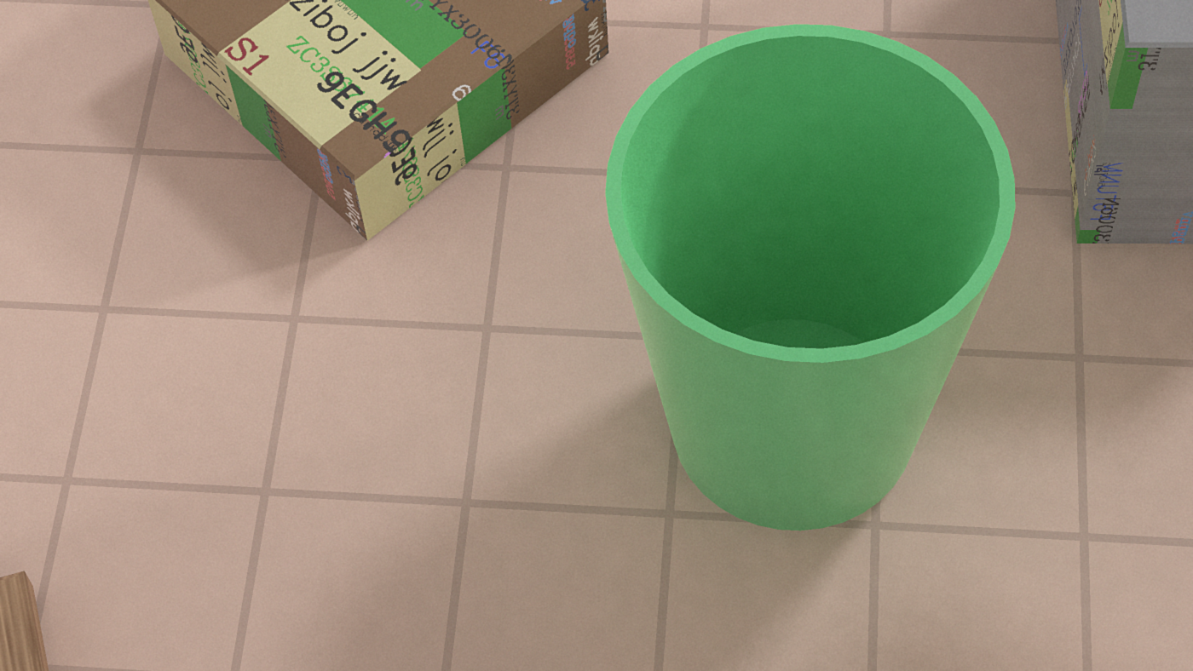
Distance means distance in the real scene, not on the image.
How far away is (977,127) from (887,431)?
0.213 feet

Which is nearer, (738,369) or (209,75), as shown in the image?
(738,369)

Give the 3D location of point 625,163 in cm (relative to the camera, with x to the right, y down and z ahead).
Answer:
(0.6, -3.4, 47.2)

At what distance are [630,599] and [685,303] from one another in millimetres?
66

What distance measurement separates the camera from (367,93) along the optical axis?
1.857ft

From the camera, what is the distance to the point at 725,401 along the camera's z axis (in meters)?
0.474

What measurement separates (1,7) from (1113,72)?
0.934 ft

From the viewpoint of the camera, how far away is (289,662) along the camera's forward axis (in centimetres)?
52.2

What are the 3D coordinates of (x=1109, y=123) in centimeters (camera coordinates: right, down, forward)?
(11.3, -4.7, 52.7)

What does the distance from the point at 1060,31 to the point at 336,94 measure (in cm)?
18.0

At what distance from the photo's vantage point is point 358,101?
565 mm

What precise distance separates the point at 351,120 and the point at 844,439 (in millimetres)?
151

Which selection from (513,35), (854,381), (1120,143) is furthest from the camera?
(513,35)

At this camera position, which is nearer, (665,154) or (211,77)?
(665,154)

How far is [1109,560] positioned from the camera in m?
0.527

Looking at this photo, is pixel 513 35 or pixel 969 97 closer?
pixel 969 97

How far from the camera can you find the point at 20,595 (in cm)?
51.9

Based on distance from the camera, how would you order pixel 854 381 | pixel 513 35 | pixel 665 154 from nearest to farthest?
pixel 854 381 < pixel 665 154 < pixel 513 35

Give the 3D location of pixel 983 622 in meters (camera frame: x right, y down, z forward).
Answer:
(0.084, 0.062, 0.520)

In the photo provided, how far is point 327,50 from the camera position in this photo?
0.573 metres

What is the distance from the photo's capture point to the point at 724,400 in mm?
474

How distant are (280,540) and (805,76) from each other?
15.7 cm

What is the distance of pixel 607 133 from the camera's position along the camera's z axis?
591mm
